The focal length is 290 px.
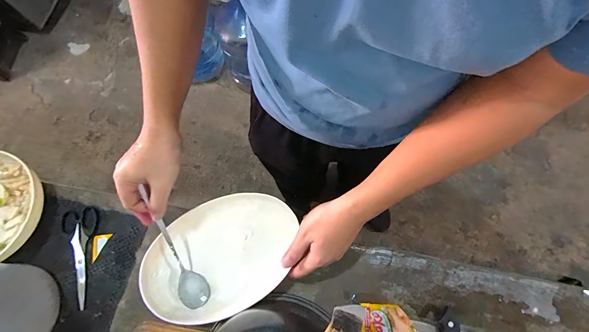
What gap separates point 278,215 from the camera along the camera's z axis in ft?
1.515

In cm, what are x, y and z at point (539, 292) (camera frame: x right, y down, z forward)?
(36.5, 18.8, 43.7)

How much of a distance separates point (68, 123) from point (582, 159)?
2557 millimetres

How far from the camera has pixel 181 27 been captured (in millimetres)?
360

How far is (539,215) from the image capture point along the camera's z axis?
1308 millimetres

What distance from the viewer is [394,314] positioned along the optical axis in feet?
1.394

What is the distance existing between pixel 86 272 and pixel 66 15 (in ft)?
6.003

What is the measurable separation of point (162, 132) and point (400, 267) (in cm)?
39.6

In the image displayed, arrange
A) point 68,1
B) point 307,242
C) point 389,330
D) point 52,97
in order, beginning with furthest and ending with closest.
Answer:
point 68,1, point 52,97, point 389,330, point 307,242

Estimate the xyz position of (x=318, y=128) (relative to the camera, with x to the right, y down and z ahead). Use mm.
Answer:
(35, -53, 420)

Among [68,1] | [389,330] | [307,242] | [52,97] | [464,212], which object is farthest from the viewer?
[68,1]

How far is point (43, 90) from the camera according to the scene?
1.503 m

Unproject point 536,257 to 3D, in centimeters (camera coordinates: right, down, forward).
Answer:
(99.3, 37.4, 120.5)

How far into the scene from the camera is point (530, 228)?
4.177 feet

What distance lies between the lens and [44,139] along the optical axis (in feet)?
4.545

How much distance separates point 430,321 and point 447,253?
922mm

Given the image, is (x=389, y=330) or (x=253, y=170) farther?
(x=253, y=170)

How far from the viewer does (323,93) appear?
1.078 feet

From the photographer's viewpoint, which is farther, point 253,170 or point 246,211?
point 253,170

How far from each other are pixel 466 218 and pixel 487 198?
0.146m

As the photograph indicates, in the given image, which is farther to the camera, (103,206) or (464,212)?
(464,212)

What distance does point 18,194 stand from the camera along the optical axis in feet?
1.576

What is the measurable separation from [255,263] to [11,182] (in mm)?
421
